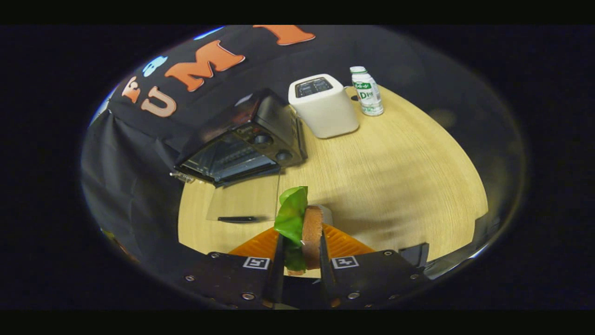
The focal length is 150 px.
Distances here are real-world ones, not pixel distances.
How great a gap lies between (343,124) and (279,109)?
0.16 metres

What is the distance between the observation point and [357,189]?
292 mm

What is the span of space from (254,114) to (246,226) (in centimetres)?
32.7

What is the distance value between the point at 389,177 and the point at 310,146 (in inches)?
8.13

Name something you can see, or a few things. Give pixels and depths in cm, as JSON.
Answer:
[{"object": "orange ridged tray", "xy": [344, 244], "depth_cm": 9.7}, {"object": "black toaster oven", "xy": [251, 139], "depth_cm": 26.2}, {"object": "food", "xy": [301, 228], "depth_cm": 11.5}, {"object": "white toaster", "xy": [323, 107], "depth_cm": 27.2}, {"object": "small white bottle", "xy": [367, 90], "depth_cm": 26.7}, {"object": "wooden table", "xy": [395, 177], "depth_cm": 26.4}]

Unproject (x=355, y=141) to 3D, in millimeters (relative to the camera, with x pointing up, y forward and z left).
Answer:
(85, 327, -125)

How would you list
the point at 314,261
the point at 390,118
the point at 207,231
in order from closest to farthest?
1. the point at 314,261
2. the point at 390,118
3. the point at 207,231

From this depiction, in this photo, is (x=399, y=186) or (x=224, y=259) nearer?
(x=224, y=259)

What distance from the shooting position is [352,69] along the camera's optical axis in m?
0.24

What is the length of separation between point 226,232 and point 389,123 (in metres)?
0.58

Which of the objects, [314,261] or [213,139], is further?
[213,139]

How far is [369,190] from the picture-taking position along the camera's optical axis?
0.916ft

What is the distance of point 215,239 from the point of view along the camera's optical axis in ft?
1.38

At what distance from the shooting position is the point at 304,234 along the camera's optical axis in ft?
0.36

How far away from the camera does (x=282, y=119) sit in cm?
32.2

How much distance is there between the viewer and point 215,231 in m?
0.43

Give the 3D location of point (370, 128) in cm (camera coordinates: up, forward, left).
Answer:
(12.2, 32.0, -16.3)

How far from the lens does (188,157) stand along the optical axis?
0.32 meters
